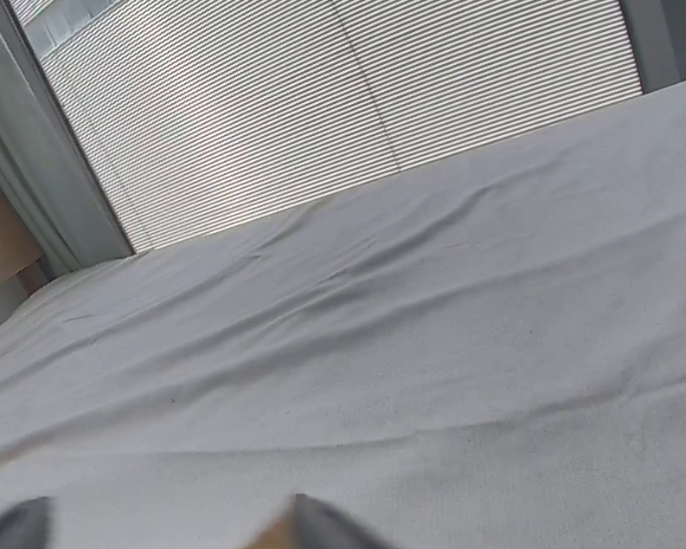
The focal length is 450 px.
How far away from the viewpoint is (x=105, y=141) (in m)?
1.033

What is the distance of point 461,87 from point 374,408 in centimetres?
82.3

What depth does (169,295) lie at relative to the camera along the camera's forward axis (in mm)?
693

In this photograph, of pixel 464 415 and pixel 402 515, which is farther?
pixel 464 415

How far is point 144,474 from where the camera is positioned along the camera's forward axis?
316mm

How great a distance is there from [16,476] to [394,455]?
0.357m

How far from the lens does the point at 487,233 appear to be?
1.747 ft

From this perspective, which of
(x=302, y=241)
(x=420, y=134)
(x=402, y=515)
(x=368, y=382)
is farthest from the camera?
(x=420, y=134)

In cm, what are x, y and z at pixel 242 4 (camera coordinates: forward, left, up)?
(89.1, 18.4, 59.6)

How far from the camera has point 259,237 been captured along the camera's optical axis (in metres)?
0.818

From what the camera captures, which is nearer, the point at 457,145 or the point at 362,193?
the point at 362,193

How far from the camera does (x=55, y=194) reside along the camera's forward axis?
3.200 feet

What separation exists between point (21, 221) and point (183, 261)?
0.630 meters

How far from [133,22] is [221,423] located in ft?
3.263

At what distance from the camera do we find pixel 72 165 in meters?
0.985

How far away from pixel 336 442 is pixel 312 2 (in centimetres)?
90.4

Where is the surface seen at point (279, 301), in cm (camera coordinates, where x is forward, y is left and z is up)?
(53.9, 7.4, -3.3)

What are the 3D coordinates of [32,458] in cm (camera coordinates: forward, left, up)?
(36.0, 30.0, -19.6)

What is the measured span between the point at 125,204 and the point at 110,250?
134 mm

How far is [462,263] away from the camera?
49.1 centimetres

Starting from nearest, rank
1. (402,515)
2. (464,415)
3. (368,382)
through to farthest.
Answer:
(402,515) < (464,415) < (368,382)

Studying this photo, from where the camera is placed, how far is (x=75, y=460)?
1.143ft
